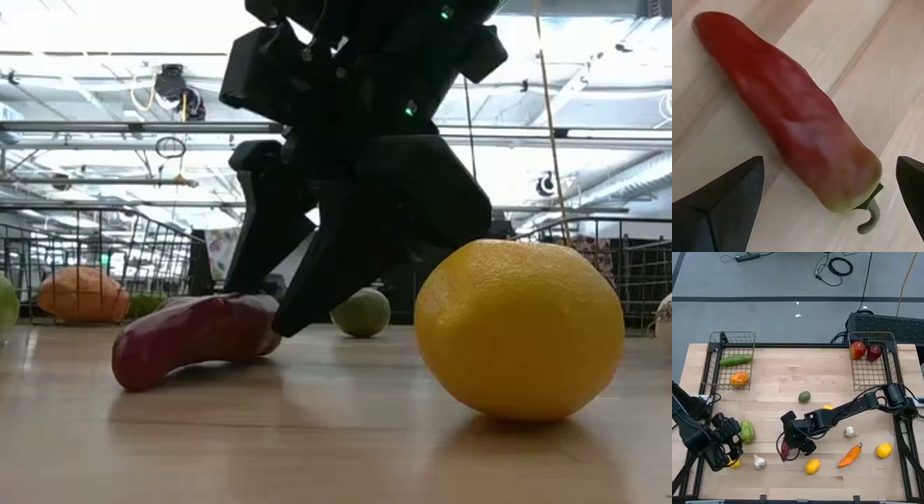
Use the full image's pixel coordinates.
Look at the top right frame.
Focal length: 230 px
For the jaws to point directly at the red chilli at (793,119), the camera frame direction is up.
The horizontal offset in the image from the tool tip to the red chilli at (793,119) is 1.8 cm to the left.
